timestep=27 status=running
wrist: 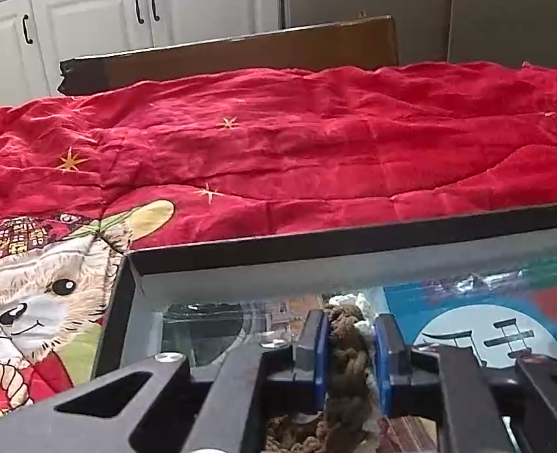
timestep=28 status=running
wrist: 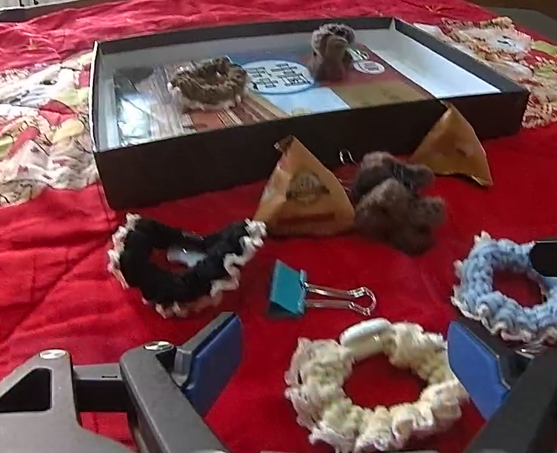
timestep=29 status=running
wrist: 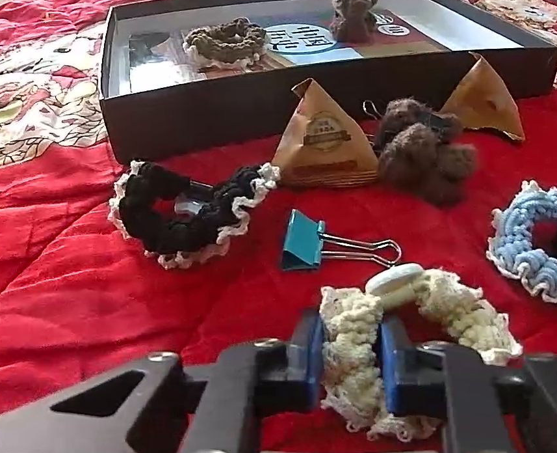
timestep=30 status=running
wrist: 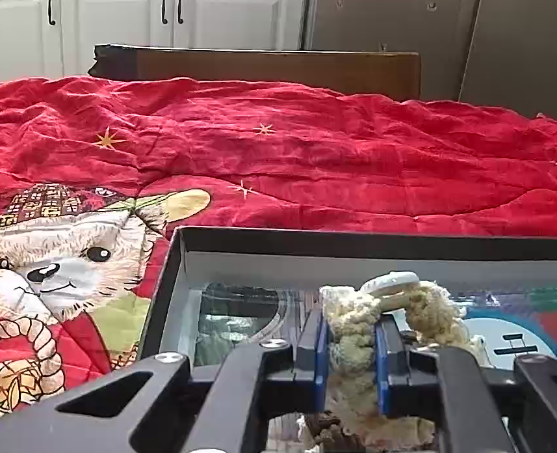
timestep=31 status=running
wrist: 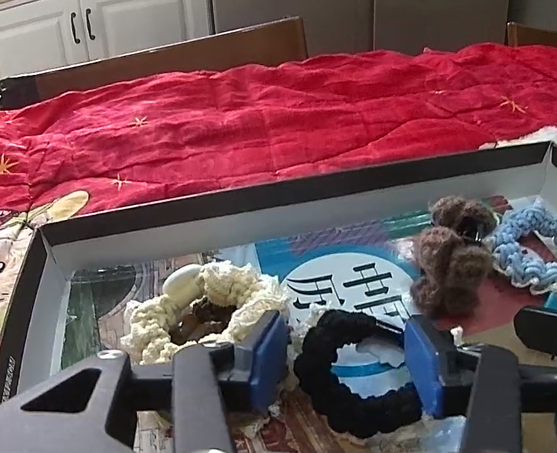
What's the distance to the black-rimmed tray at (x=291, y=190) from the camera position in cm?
~26.3 centimeters
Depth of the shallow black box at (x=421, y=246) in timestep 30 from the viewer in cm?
~24.3 centimeters
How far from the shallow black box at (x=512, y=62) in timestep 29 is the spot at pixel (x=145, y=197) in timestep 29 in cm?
~25.7 centimeters
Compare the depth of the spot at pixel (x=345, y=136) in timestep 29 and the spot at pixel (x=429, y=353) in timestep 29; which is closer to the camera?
The spot at pixel (x=429, y=353) in timestep 29
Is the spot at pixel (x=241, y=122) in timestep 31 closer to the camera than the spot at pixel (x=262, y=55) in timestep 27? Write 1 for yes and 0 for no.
1
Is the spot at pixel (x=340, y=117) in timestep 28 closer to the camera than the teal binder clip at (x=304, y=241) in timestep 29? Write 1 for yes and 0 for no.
0
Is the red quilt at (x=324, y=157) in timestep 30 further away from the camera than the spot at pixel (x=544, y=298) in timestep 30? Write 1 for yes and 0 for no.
1
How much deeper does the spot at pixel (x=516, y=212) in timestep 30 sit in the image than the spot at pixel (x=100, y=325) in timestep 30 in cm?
~10.3 centimeters
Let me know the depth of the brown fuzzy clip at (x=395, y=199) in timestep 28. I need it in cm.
~23.4 centimeters
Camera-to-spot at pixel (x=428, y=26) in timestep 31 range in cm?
~129.9 centimeters
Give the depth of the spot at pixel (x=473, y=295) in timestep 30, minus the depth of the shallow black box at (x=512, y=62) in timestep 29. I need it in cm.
-4.7 centimeters
